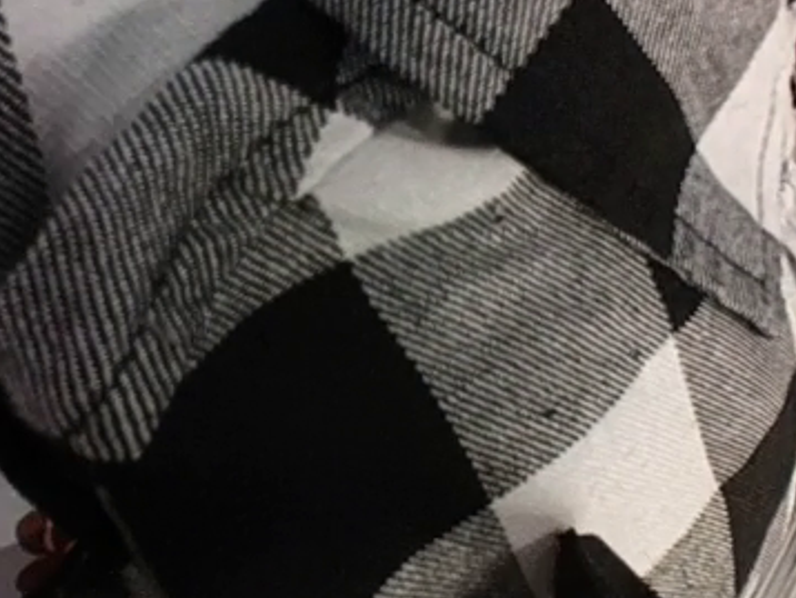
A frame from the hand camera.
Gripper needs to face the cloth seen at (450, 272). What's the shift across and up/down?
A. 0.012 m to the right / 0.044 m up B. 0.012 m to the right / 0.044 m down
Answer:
A
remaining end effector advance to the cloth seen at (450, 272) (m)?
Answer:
0.008 m.
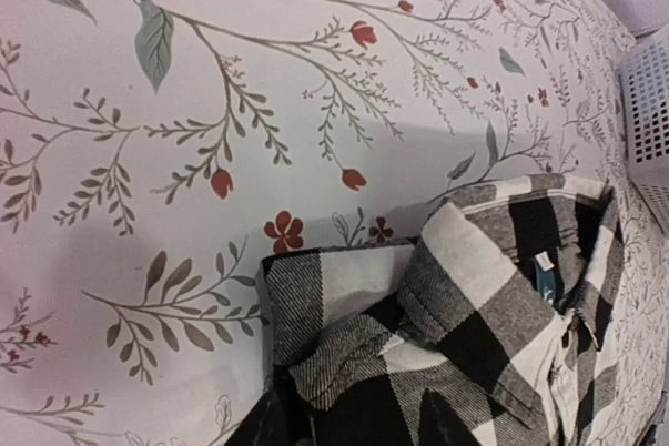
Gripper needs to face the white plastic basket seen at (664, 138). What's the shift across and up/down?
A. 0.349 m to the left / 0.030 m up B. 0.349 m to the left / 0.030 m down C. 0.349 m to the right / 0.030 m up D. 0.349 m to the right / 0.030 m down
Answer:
C
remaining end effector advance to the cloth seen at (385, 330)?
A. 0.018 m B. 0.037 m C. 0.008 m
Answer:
B
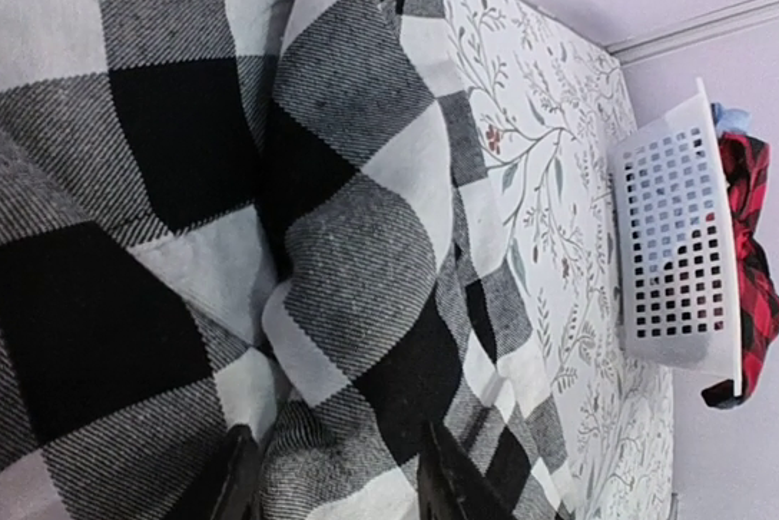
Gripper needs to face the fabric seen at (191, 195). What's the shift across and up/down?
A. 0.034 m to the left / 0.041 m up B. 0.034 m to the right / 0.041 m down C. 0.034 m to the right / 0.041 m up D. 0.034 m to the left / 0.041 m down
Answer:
A
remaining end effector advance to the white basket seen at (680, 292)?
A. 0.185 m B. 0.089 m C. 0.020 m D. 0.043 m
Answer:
A
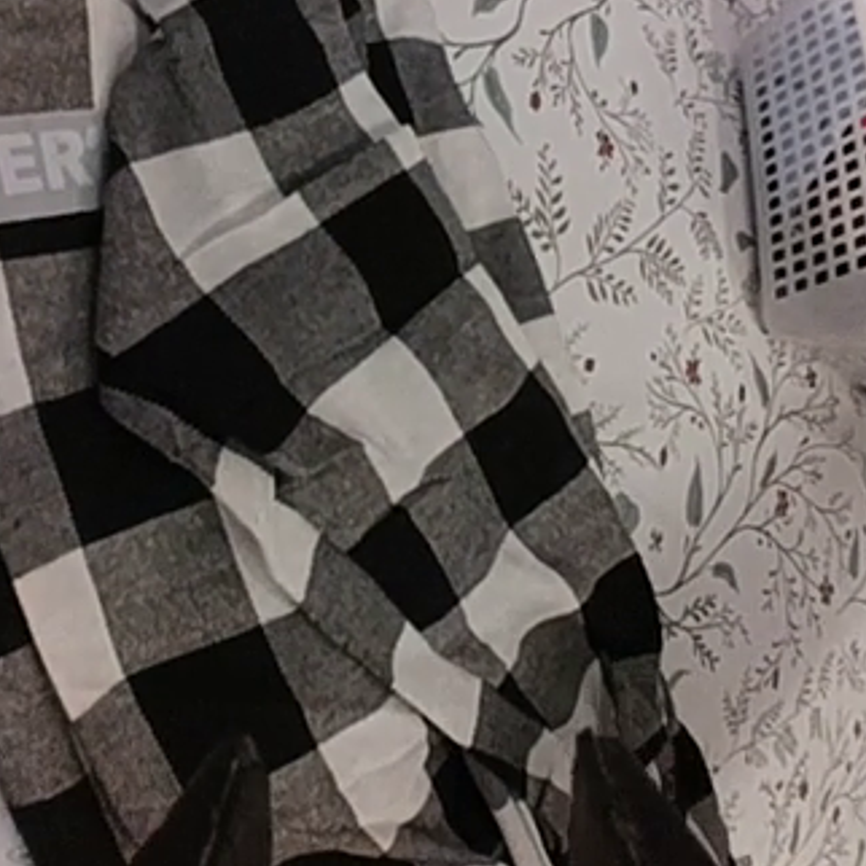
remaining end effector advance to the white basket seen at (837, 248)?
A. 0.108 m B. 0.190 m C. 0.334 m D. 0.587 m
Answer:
C
